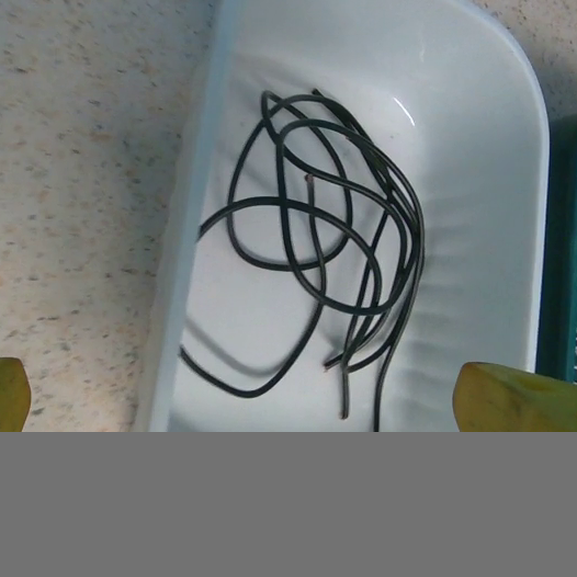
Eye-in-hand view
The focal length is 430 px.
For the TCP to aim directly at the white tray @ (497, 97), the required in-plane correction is 12.9 centimetres right and 3.4 centimetres up.
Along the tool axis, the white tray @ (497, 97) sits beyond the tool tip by 15.6 centimetres.
